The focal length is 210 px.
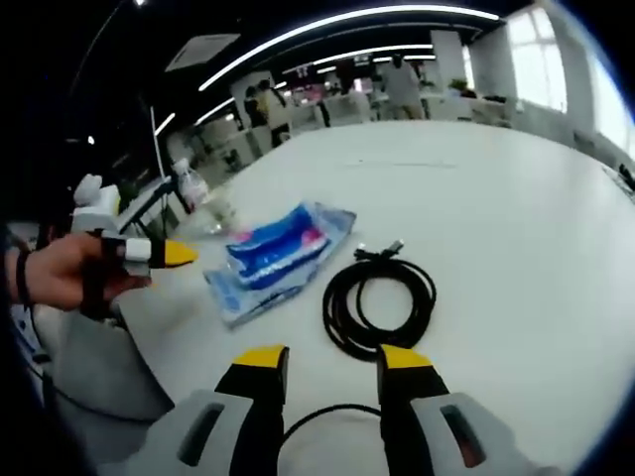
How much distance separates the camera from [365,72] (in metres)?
2.237

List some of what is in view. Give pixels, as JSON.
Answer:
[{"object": "coiled black cable", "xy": [380, 300]}]

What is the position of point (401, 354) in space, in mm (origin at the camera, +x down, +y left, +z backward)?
(52, -36, -87)

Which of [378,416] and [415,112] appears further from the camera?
[415,112]

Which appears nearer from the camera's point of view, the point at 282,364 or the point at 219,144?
the point at 282,364

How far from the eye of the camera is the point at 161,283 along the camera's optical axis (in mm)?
343

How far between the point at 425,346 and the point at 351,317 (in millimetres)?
74

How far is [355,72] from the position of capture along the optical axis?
226.8 cm

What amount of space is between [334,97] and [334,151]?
216.8 cm

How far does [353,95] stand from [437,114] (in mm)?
1231

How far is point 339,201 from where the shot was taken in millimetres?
369

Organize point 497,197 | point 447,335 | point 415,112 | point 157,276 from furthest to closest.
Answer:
point 415,112 > point 157,276 > point 497,197 > point 447,335

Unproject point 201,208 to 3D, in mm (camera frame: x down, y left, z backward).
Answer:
(-79, 259, -379)

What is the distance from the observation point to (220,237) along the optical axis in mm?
398

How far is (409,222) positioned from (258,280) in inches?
8.59

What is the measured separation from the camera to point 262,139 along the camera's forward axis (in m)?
2.963

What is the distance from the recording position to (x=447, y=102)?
6.739 ft

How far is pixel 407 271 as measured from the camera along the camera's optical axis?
208mm
